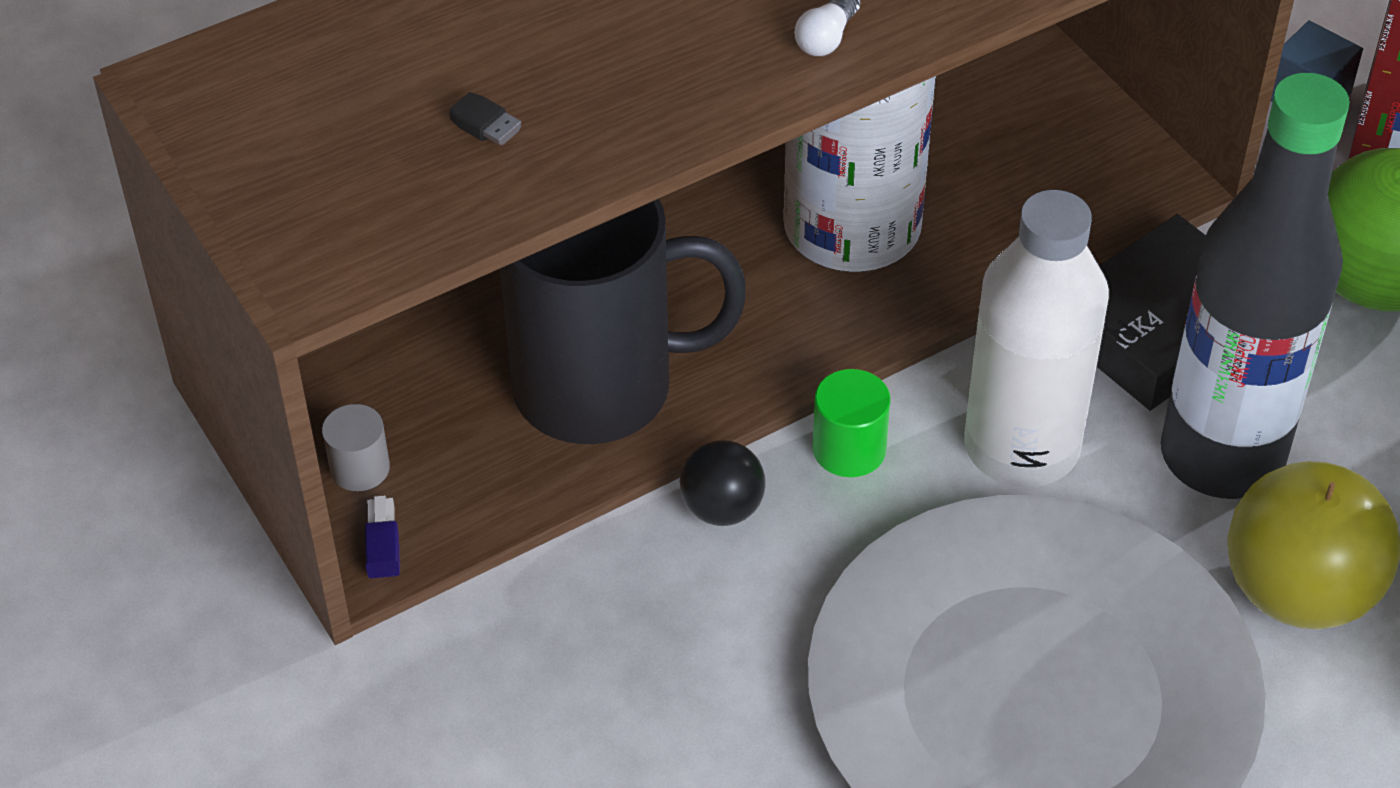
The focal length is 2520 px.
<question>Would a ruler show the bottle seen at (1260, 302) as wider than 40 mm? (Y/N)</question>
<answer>Y.</answer>
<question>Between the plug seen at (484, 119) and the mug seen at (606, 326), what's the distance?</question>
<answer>130 mm.</answer>
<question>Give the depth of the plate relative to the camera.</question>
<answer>1124 mm.</answer>
